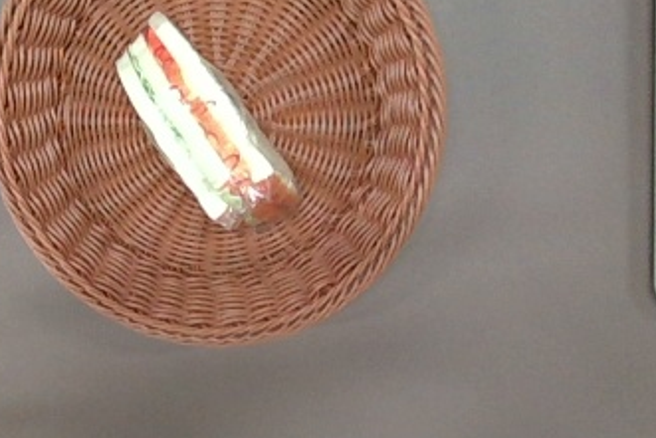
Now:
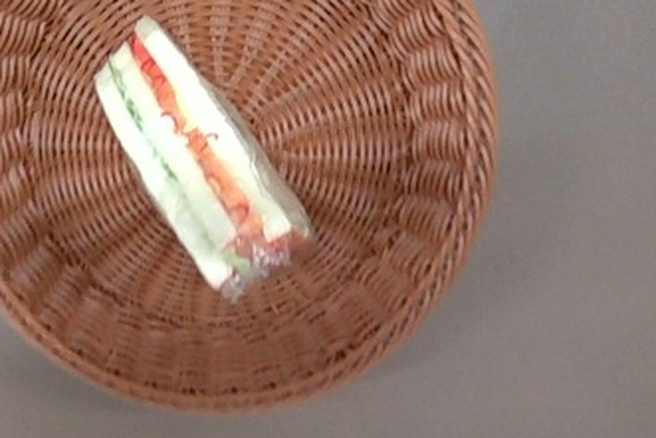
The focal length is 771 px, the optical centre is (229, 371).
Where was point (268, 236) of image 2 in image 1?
[255, 178]
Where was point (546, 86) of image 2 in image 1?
[491, 64]
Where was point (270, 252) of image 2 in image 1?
[257, 190]
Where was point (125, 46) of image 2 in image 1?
[141, 37]
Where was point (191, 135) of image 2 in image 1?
[194, 103]
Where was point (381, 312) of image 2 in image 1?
[357, 254]
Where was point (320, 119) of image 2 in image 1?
[302, 95]
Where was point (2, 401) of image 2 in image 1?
[38, 345]
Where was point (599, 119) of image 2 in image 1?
[538, 91]
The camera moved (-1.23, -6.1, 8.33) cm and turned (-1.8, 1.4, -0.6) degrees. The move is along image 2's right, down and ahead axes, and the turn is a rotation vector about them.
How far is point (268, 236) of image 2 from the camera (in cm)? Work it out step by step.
Same point in image 1: (255, 178)
Lens distortion: small
With the camera's turn undone = (255, 178) rotated by (1.8, -1.4, 0.6) degrees = (238, 152)
Disparity in y = 152 - 236 = -84 px
Pixels from centre = 152 - 371 = -219 px
Depth = (focal length * move down - pixels from centre * move ahead) / disparity = (771 * (-6.1) - (-219) * 8.33) / (-84) = (-4703.1 - (-1824.27)) / (-84) = -2878.83 / (-84) = 34.3 cm
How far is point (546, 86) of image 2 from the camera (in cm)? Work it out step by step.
Same point in image 1: (491, 64)
Lens distortion: small
With the camera's turn undone = (491, 64) rotated by (1.8, -1.4, 0.6) degrees = (477, 41)
Disparity in x = 477 - 546 = -69 px
Pixels from centre = 477 - 229 = 248 px
Depth = (focal length * move right - pixels from centre * move ahead) / disparity = (771 * (-1.23) - 248 * 8.33) / (-69) = (-948.33 - 2065.84) / (-69) = -3014.17 / (-69) = 43.7 cm
